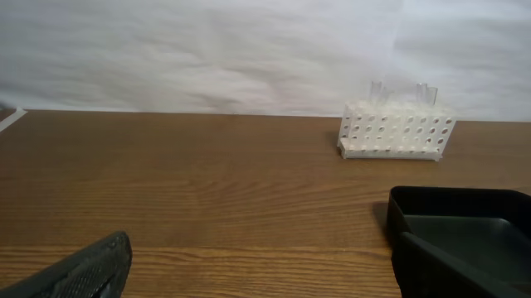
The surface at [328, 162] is 0 cm above the table.
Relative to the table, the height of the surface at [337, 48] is 16 cm.
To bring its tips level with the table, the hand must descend 17 cm.
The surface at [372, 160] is 0 cm above the table.
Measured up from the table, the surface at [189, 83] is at 7 cm.
